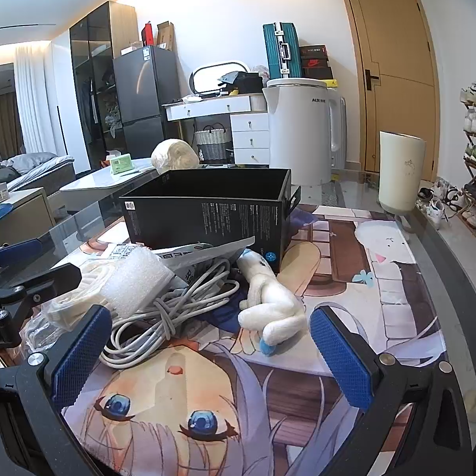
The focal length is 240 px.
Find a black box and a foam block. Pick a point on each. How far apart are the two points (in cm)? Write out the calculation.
Black box: at (216, 207), depth ≈ 21.7 cm
Foam block: at (141, 276), depth ≈ 12.7 cm
Difference in the image plane ≈ 6.5 cm
Depth difference = 21.7 - 12.7 = 9.0 cm
Total distance = √(difference in the image plane² + depth difference²) = √(6.5² + 9.0²) = 11.1 cm
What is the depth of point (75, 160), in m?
2.890
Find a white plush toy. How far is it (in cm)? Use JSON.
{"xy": [273, 312], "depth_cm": 14.3}
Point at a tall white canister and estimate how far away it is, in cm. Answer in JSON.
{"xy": [402, 153], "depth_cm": 25.6}
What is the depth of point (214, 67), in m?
2.014
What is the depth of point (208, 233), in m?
0.234
